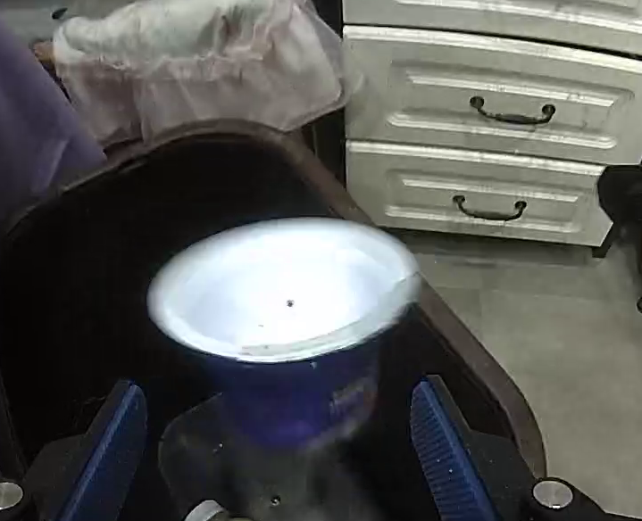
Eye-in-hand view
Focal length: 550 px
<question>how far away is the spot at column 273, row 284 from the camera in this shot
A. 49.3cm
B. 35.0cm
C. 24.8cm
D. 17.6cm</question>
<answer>D</answer>
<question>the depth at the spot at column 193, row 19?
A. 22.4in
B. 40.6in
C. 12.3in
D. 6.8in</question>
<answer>A</answer>
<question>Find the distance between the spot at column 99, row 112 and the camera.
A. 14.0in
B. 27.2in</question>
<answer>B</answer>
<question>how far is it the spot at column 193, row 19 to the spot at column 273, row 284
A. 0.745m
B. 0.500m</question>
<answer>B</answer>
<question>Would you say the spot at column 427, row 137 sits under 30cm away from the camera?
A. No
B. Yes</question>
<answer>A</answer>
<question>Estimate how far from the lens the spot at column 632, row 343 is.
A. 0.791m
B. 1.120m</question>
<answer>A</answer>
